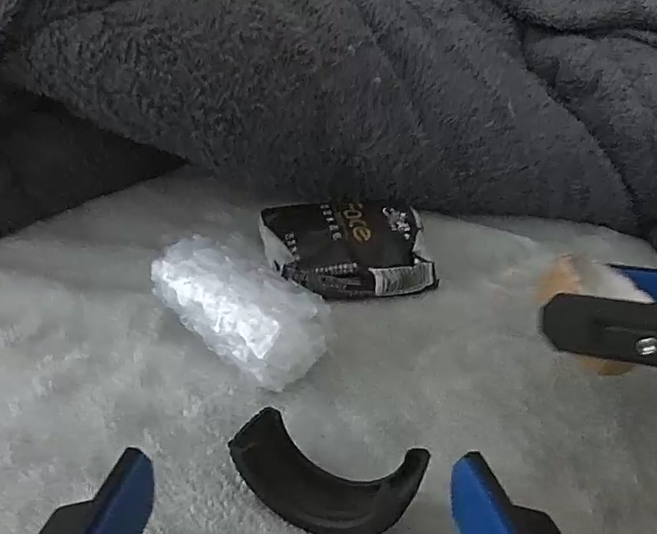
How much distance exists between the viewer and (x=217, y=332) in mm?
157

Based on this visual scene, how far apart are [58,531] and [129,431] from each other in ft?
0.22

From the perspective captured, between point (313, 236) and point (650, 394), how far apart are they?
0.17 metres

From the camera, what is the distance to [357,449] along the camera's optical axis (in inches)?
5.82

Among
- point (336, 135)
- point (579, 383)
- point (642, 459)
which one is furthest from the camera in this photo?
point (336, 135)

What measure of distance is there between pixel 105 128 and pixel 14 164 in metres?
0.04

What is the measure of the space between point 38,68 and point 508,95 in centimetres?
24.5

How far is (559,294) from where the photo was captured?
0.16 metres

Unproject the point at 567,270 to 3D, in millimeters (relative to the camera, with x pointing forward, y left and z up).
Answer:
(162, -82, 0)

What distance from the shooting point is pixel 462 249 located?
0.877ft

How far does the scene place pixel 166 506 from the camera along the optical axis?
118 mm

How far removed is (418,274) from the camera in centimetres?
22.0

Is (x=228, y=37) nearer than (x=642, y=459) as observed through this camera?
No

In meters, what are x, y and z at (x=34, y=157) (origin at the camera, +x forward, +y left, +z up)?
(0.203, 0.132, 0.053)

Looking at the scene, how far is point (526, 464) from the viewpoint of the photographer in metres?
0.15

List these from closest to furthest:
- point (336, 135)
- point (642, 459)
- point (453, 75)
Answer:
1. point (642, 459)
2. point (336, 135)
3. point (453, 75)

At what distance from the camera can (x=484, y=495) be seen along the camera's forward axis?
0.293ft

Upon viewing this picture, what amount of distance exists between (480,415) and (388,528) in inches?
2.36

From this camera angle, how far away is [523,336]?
0.21 meters

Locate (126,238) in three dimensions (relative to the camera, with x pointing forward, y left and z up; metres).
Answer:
(0.228, 0.094, 0.015)

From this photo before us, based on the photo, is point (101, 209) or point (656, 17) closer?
point (101, 209)

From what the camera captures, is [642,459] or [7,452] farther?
[642,459]

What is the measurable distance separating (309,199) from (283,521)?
0.18 meters
